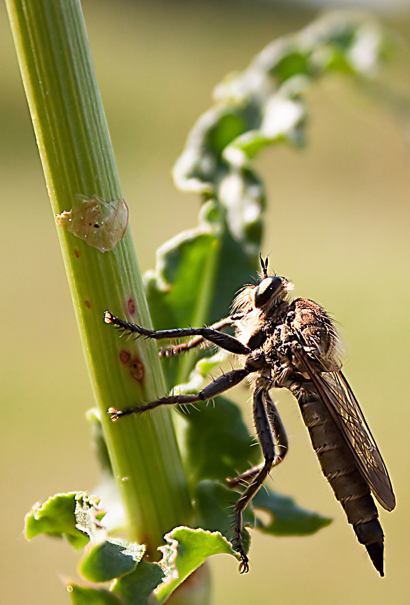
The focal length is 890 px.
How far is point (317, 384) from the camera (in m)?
0.06
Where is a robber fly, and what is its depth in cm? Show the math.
Location: (314, 387)
Edges: (235, 300), (382, 573)
Size in the image = √((382 - 235)² + (573 - 300)²) = 310 px
True size ≈ 2.0 cm
Depth = focal length × true size / size in the image = 890 × 2.0 / 310 = 5.7 cm
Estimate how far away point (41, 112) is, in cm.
3.7
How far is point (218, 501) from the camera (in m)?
0.04
